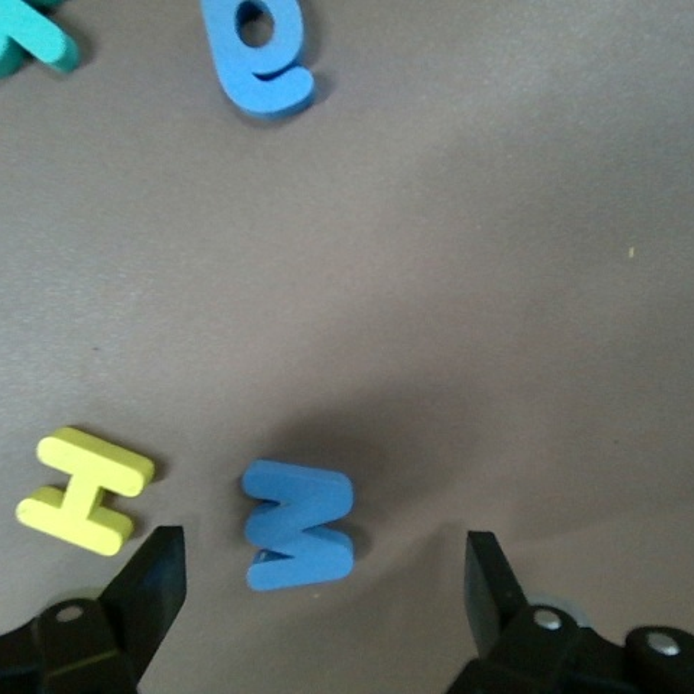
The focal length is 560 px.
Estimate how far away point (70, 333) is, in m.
0.159
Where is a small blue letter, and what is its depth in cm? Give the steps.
Position in the image: (263, 80)
Edge pixels: (215, 63), (302, 48)
Span in the image = sqrt((302 - 215)^2 + (63 - 48)^2) = 88 px
True span ≈ 2.2 cm
Depth = focal length * true span / span in the image = 560 * 2.2 / 88 = 14.0 cm
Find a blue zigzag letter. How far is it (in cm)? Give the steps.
Position in the image: (302, 553)
Edge pixels: (297, 465), (302, 584)
Span in the image = sqrt((302 - 297)^2 + (584 - 465)^2) = 119 px
True span ≈ 3.6 cm
Depth = focal length * true span / span in the image = 560 * 3.6 / 119 = 16.9 cm
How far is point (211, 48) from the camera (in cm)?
13.8
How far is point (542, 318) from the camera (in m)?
0.156
